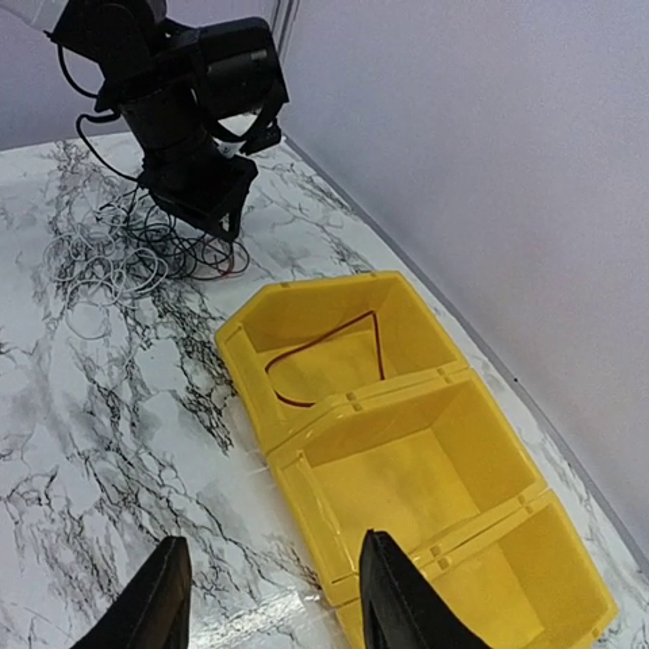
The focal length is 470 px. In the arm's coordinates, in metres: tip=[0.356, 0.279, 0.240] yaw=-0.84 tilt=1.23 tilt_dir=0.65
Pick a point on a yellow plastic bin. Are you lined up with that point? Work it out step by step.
Yellow plastic bin: pixel (423, 463)
Where the gripper would land if lowered vertically: (199, 638)
Offset right in the image ≈ 0.182 m
Offset up in the image ≈ 0.147 m
Image right, in the arm's axes = (cos(yaw), sin(yaw)) = (cos(-0.84), sin(-0.84)) = (0.667, -0.745)
Image up, in the arm's axes = (-sin(yaw), cos(yaw)) = (0.745, 0.667)
Move = offset right × image right + offset up × image up = 0.182 × (0.667, -0.745) + 0.147 × (0.745, 0.667) = (0.231, -0.038) m
New position = tip + move = (0.356, 0.279) + (0.231, -0.038) = (0.587, 0.241) m
Length of the move = √(0.231² + (-0.038)²) = 0.234 m
Lined up (within 0.02 m)? 0.234 ≥ 0.02, so no
